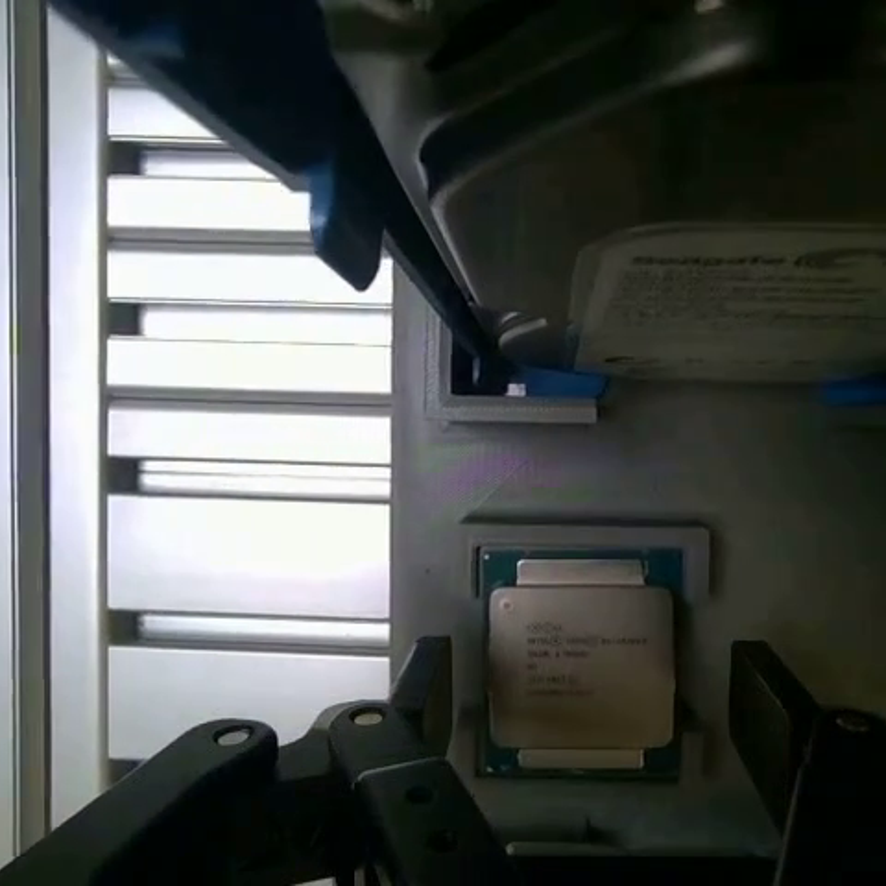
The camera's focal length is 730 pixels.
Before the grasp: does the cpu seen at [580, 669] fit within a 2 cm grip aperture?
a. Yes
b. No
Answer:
b
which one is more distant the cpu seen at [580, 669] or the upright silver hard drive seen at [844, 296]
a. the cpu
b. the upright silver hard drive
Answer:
a
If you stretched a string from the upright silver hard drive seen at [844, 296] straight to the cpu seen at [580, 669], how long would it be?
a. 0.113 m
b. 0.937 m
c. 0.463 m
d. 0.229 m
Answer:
a
